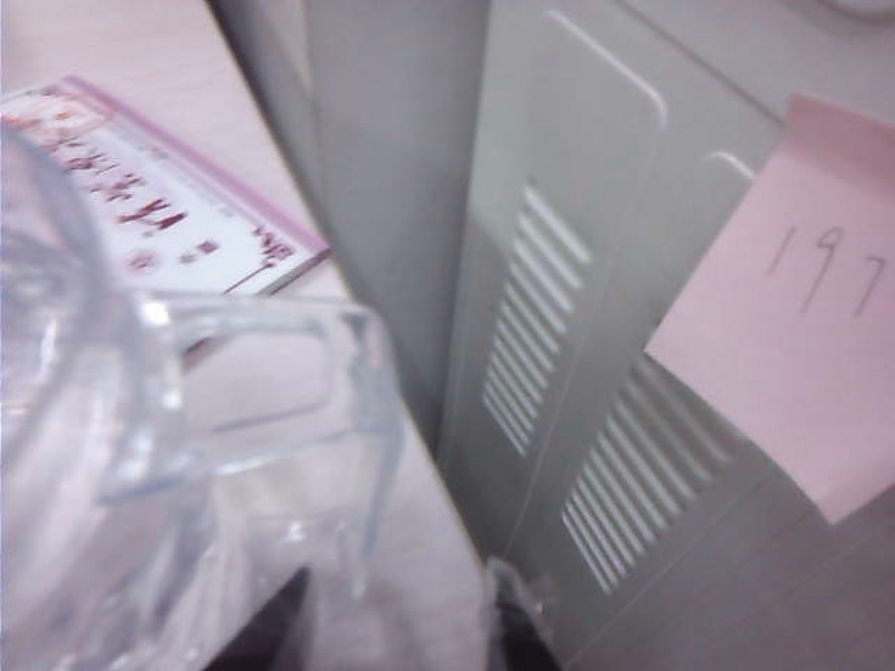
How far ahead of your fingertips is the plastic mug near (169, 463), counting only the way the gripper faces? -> 5.5 centimetres
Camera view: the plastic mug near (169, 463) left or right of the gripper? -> Left
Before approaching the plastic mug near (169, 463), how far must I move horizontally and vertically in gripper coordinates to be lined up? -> Left 6.2 centimetres / down 2.3 centimetres
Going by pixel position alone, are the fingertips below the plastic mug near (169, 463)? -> Yes
